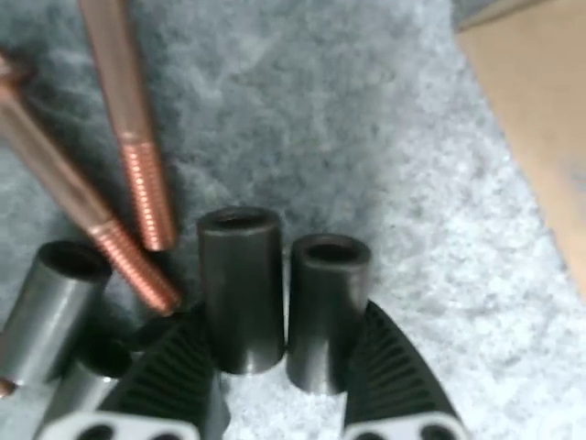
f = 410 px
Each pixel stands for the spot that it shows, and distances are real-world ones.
Give me the direct distance from point [240, 226] to point [316, 332].
=> approx. 28 mm
Depth estimate for point [507, 175], please.
=> approx. 87 mm
Where along the depth axis is point [36, 305], counting from the camera?
=> approx. 88 mm
Could you work out the distance between point [544, 150] and point [35, 85]?
=> approx. 102 mm
Report the depth value at point [19, 83].
=> approx. 77 mm
How much distance separates the camera from point [35, 85]?
=> approx. 80 mm
i need the depth for point [316, 332]
=> approx. 85 mm
